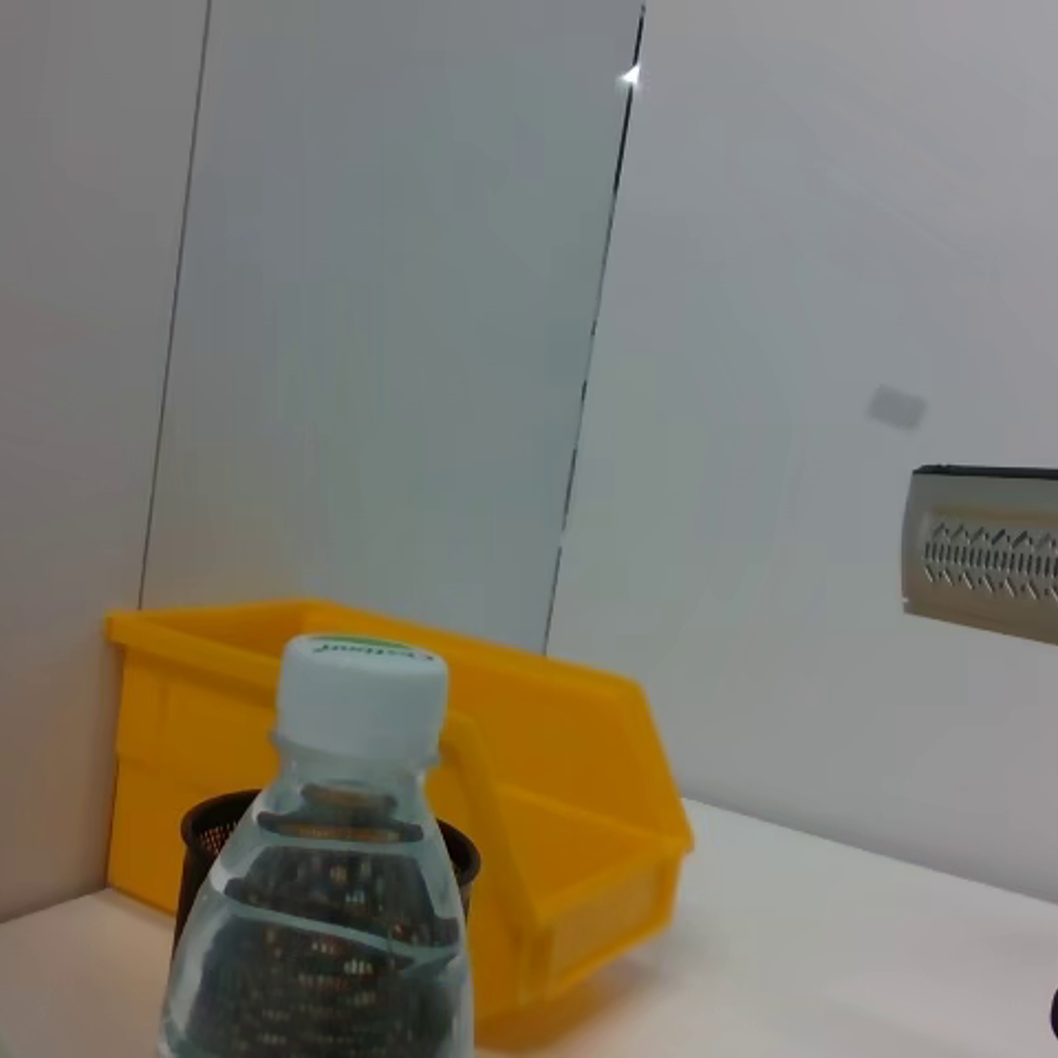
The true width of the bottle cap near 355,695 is 30 mm.
